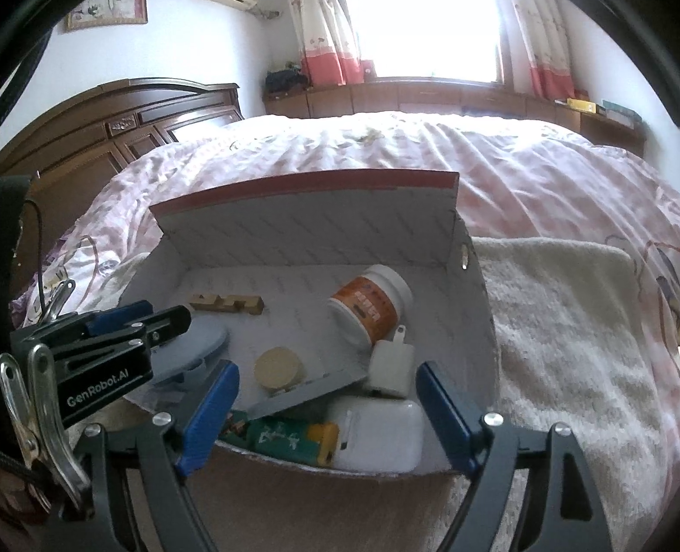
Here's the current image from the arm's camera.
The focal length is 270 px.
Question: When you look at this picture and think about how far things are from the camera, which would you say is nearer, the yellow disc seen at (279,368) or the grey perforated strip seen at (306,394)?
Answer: the grey perforated strip

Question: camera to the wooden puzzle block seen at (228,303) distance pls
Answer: 21.0 centimetres

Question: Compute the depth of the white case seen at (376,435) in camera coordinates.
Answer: 11.5 centimetres

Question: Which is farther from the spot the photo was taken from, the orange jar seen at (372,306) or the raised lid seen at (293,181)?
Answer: the raised lid

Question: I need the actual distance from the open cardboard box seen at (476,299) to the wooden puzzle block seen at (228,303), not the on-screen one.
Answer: 18.6 centimetres

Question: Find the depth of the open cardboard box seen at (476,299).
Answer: 13.9 centimetres

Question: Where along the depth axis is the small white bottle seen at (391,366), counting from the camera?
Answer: 13.8 centimetres

